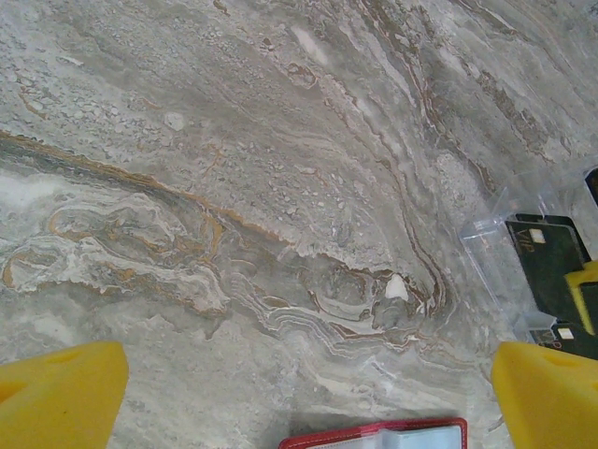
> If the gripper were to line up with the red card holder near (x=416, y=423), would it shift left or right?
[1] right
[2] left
[1]
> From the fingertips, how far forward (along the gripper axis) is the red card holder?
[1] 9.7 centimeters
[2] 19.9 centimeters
[1]
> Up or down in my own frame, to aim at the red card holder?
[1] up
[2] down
[2]
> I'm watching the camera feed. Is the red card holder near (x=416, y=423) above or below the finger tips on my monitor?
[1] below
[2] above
[1]
